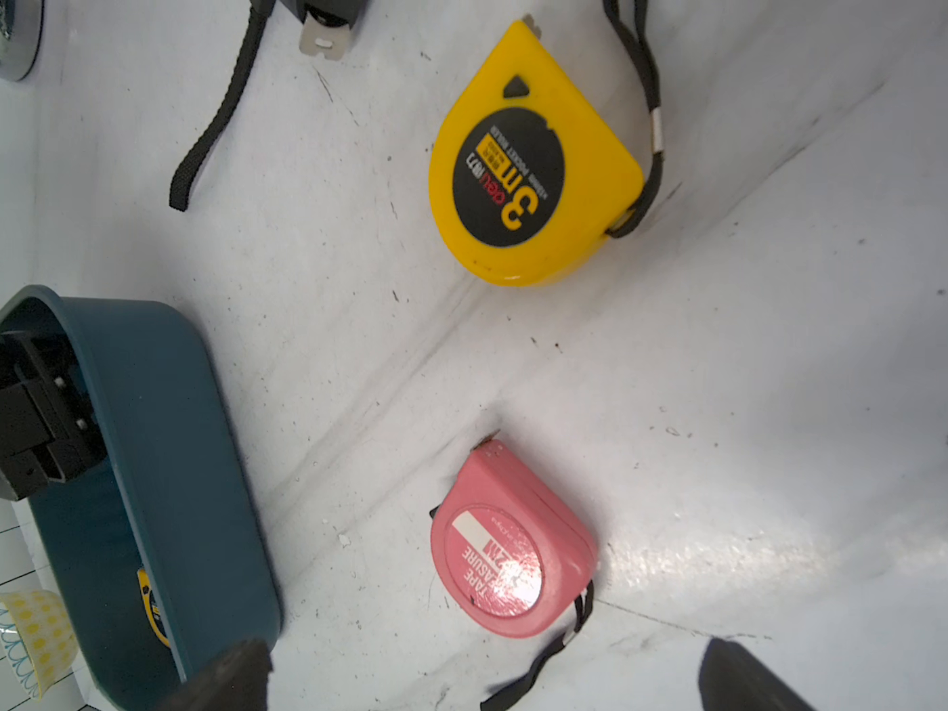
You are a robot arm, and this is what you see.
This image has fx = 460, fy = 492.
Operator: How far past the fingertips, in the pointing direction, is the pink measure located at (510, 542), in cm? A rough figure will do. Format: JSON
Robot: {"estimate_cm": 6}
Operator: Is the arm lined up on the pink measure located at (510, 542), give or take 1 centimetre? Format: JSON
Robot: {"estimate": false}
